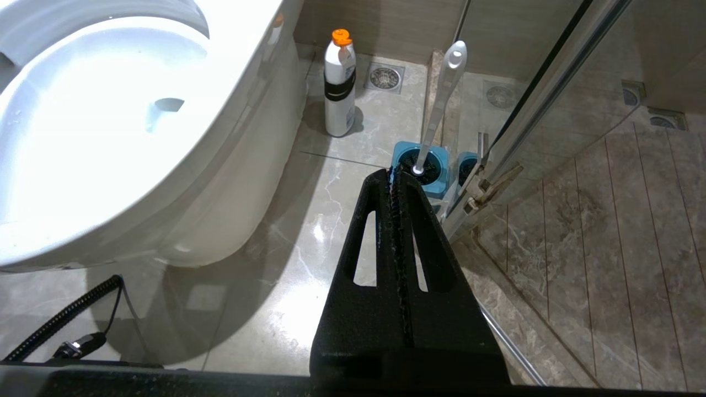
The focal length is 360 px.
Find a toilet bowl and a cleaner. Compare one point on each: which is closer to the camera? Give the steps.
Toilet bowl: at (111, 127), depth: about 55.9 cm
Cleaner: at (339, 82), depth: about 69.9 cm
Compare the depths: 55.9 < 69.9
Closer: toilet bowl
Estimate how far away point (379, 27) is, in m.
0.902
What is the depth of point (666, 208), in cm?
77.6
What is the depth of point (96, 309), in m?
0.677
